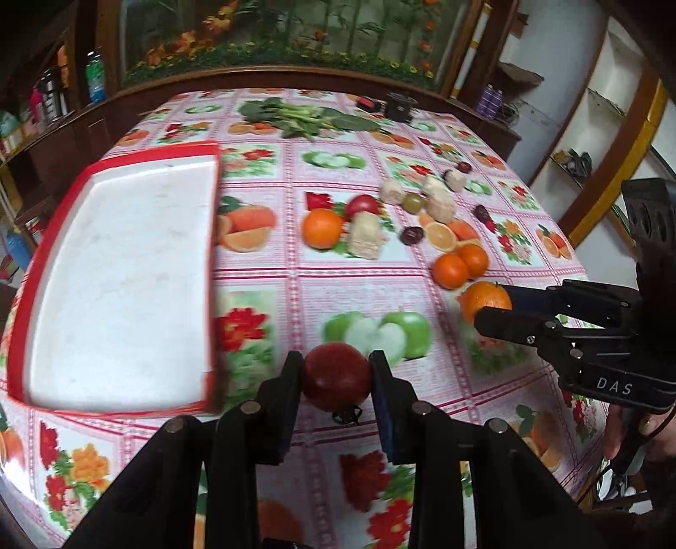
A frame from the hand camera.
If I'm looking through this camera, how far away is pixel [162, 120]?
Answer: 33.6 cm
which is deeper pixel [377, 393] or pixel [241, 317]
Answer: Pixel [241, 317]
Could you check which is nearer to the camera, pixel [302, 338] or pixel [337, 125]?
Answer: Pixel [302, 338]
Between pixel [289, 326] and pixel [347, 222], which is at greater depth?
Answer: Pixel [347, 222]
In the actual world, pixel [162, 120] is how far from pixel [377, 393]?
Answer: 56.3 cm
Let me check the distance from pixel [337, 125] to pixel [241, 317].
Answer: 38.0 cm
